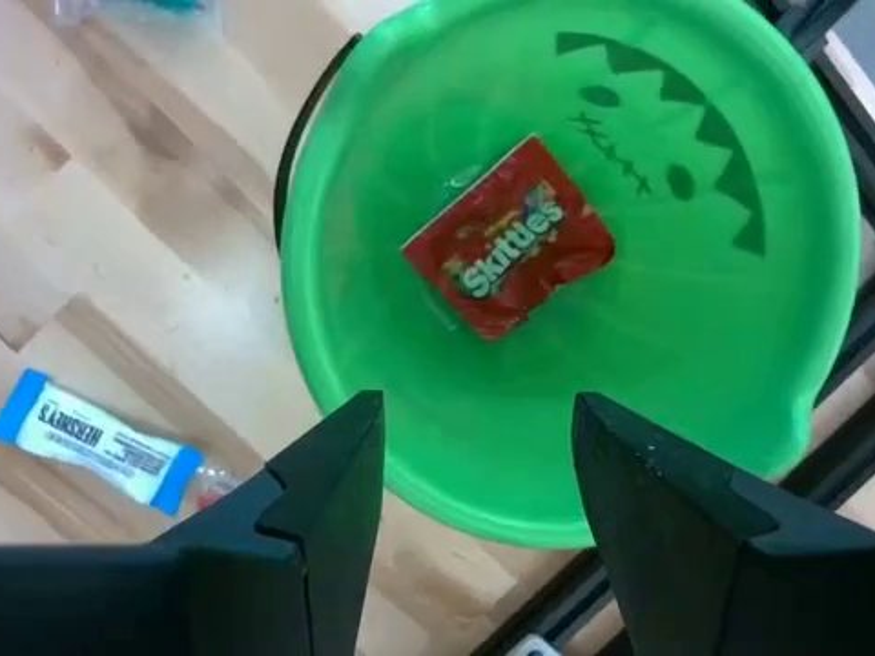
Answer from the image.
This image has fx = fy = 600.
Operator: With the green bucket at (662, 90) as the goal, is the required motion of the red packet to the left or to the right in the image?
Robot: Right
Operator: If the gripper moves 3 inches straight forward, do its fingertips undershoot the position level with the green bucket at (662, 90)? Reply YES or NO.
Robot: YES
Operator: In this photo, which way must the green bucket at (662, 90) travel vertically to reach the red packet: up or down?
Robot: Down
